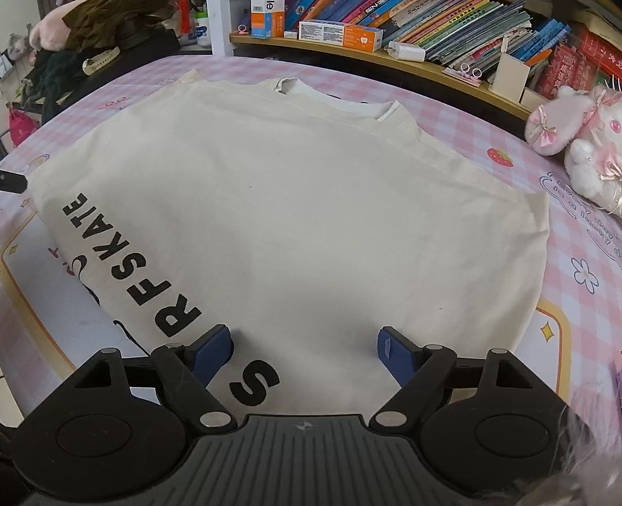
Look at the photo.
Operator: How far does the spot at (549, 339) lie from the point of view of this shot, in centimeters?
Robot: 15.7 centimeters.
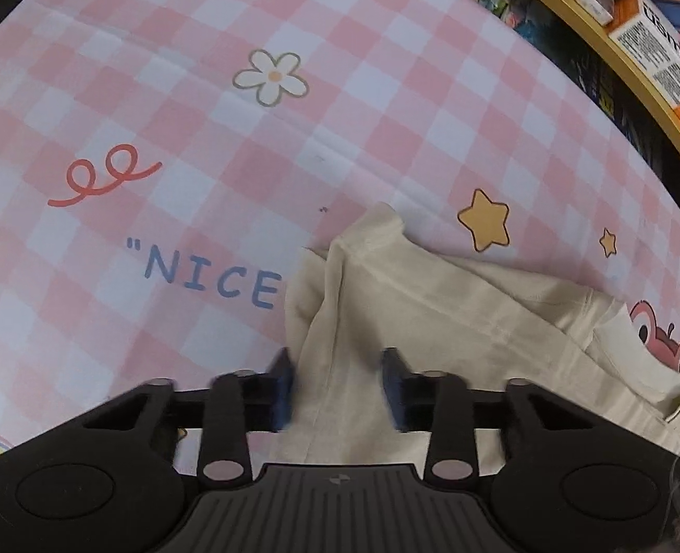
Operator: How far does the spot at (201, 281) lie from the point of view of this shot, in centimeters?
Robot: 16.0 centimeters.
